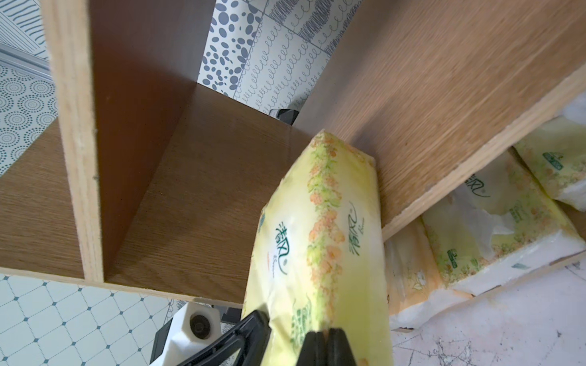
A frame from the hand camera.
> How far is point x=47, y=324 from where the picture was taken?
21.8 inches.
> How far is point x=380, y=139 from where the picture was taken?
7.2 inches.
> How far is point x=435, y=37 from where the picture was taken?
6.2 inches.
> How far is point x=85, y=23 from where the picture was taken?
3.3 inches.
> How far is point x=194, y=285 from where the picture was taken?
9.2 inches.
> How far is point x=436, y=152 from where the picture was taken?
5.1 inches.
